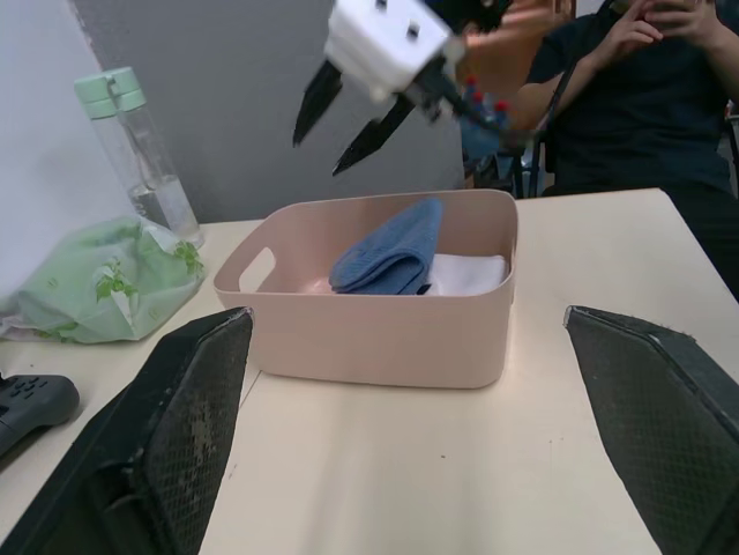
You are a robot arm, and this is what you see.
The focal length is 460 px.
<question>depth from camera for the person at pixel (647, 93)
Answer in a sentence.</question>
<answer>The person at pixel (647, 93) has a depth from the camera of 94.0 cm.</answer>
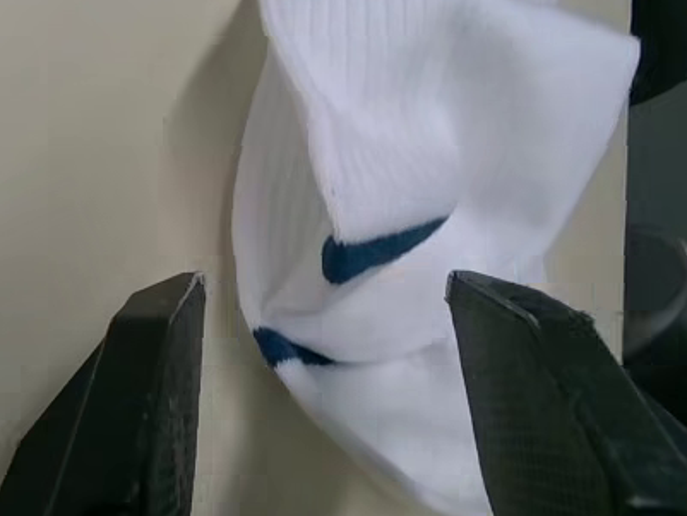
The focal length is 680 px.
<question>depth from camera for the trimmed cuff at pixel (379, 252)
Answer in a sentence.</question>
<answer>The trimmed cuff at pixel (379, 252) has a depth from the camera of 10.1 cm.</answer>
